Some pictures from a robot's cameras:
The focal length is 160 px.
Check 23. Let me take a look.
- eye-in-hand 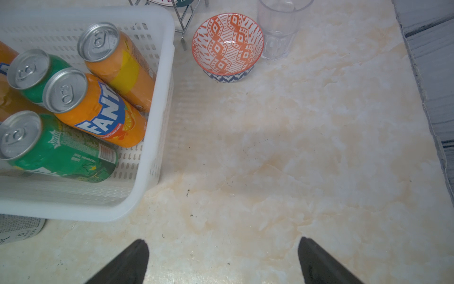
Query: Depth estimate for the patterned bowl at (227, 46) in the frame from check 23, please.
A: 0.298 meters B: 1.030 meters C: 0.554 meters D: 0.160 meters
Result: A
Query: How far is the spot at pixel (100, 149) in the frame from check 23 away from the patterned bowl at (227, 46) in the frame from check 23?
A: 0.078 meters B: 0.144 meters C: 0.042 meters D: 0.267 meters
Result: D
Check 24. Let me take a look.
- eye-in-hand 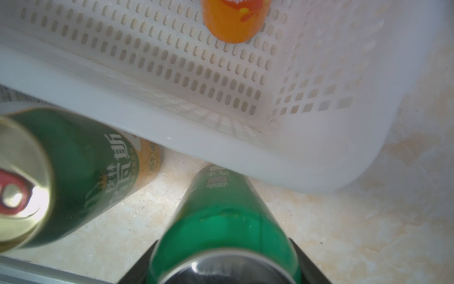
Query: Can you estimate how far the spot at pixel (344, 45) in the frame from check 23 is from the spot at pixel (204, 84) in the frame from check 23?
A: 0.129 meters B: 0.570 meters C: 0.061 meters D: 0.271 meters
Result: D
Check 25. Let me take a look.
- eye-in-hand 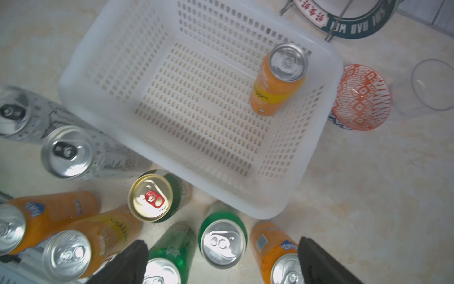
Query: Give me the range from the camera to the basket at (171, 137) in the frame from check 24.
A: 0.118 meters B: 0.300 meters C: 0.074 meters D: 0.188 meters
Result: C
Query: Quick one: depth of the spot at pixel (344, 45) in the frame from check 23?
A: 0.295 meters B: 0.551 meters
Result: A
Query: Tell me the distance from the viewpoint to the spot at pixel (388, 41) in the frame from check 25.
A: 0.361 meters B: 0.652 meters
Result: A
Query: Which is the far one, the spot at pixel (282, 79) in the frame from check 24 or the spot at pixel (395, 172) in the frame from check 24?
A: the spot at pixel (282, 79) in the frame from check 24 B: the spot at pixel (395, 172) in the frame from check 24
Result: B
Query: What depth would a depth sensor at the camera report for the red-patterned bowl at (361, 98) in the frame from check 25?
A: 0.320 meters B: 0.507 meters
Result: A
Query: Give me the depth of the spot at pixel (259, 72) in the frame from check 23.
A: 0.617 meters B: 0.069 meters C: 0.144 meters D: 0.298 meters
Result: D
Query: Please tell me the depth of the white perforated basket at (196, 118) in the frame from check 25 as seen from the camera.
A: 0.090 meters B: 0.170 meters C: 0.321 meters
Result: C
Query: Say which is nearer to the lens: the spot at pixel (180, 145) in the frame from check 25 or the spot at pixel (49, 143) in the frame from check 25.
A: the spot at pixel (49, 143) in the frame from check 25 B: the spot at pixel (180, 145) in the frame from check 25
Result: A
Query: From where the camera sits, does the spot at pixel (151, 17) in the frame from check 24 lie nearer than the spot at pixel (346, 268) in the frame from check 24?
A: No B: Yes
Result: B
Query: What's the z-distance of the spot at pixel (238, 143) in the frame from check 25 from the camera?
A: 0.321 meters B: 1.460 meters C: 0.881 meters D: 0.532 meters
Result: A
